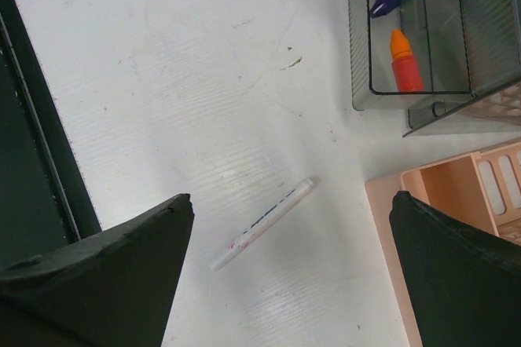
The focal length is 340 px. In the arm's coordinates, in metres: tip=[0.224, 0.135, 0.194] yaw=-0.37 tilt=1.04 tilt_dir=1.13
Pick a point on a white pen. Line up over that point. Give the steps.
White pen: at (302, 190)
Spot straight below the gripper: (273, 209)
Offset right in the picture ≈ 0.027 m
Offset up in the picture ≈ 0.018 m
Picture right, in the arm's axes = (cos(yaw), sin(yaw)) = (cos(-0.37), sin(-0.37)) = (0.932, -0.362)
Picture up, in the arm's axes = (-sin(yaw), cos(yaw)) = (0.362, 0.932)
Move = offset right · picture right + offset up · picture up = 0.027 · (0.932, -0.362) + 0.018 · (0.362, 0.932) = (0.032, 0.007) m
Goal = tip + move = (0.224, 0.135) + (0.032, 0.007) = (0.256, 0.142) m
Length of the move = √(0.032² + 0.007²) = 0.033 m
Lined up before moving (within 0.02 m)? 0.033 ≥ 0.02, so no
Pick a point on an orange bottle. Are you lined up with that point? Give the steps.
Orange bottle: at (405, 66)
Spot straight below the gripper: (273, 209)
Offset right in the picture ≈ 0.106 m
Offset up in the picture ≈ 0.117 m
Picture right, in the arm's axes = (cos(yaw), sin(yaw)) = (cos(-0.37), sin(-0.37)) = (0.932, -0.362)
Picture up, in the arm's axes = (-sin(yaw), cos(yaw)) = (0.362, 0.932)
Move = offset right · picture right + offset up · picture up = 0.106 · (0.932, -0.362) + 0.117 · (0.362, 0.932) = (0.141, 0.071) m
Goal = tip + move = (0.224, 0.135) + (0.141, 0.071) = (0.365, 0.206) m
Length of the move = √(0.141² + 0.071²) = 0.158 m
Lined up (within 0.02 m)? 0.158 ≥ 0.02, so no
